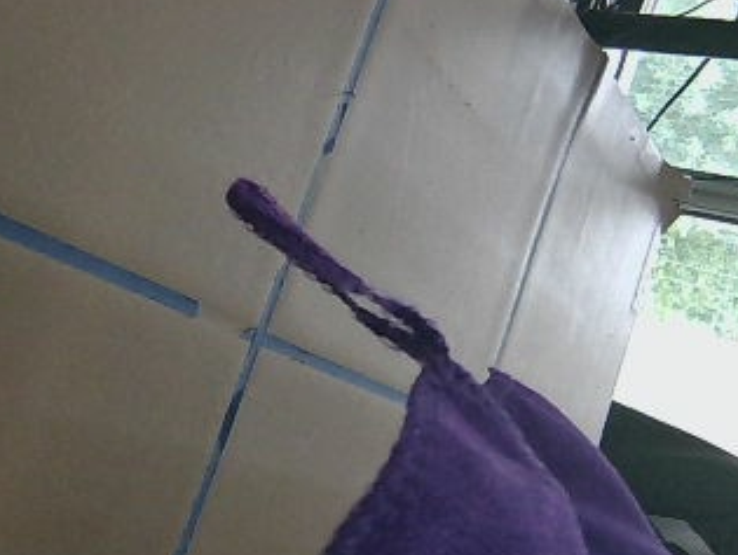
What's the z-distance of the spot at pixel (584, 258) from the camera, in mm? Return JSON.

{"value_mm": 1236}

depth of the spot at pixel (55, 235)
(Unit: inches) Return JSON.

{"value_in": 21.2}

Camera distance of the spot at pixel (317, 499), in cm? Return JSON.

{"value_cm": 83.8}

